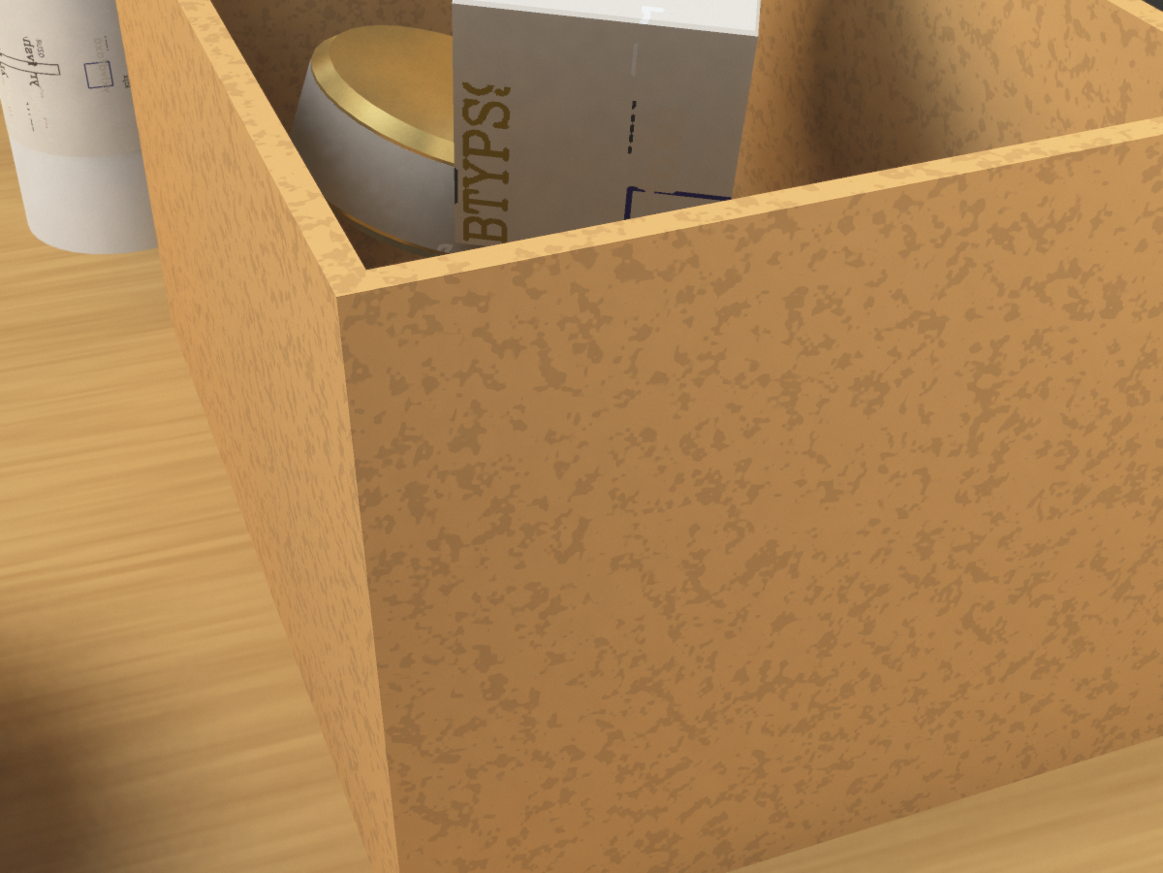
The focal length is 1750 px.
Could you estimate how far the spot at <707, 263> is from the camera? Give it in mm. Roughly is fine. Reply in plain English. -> The camera is 311 mm from the spot at <707, 263>.
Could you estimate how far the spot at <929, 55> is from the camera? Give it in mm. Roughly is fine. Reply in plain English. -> The camera is 468 mm from the spot at <929, 55>.
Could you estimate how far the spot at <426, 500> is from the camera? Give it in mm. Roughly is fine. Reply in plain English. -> The camera is 316 mm from the spot at <426, 500>.
